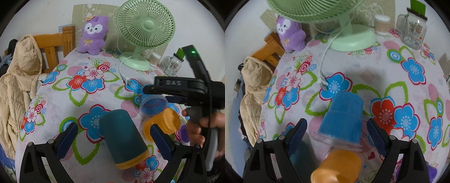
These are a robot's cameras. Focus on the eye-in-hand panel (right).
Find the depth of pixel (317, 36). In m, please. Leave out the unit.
0.319
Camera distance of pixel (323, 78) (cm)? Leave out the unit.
20.8
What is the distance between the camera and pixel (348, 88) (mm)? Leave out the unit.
187
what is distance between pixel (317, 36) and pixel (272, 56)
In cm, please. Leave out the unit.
36.1
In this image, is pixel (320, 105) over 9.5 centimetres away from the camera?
yes
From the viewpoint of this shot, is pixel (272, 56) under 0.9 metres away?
yes
